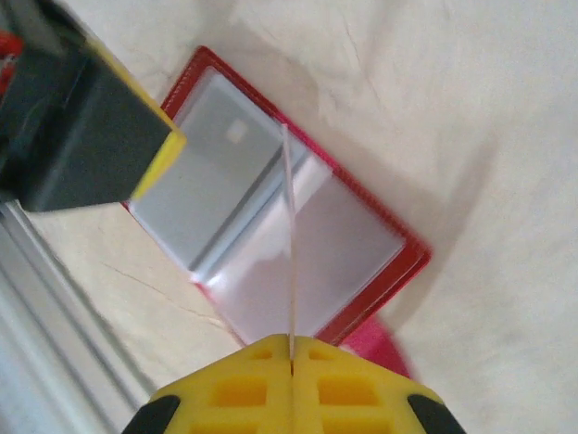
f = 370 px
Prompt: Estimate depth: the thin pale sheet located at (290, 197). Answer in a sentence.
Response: In camera coordinates, the thin pale sheet located at (290, 197) has a depth of 6.9 inches.

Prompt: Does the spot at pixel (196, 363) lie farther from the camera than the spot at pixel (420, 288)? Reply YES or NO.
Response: YES

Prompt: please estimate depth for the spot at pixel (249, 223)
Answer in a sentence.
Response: The distance between the camera and the spot at pixel (249, 223) comes out to 7.1 inches.

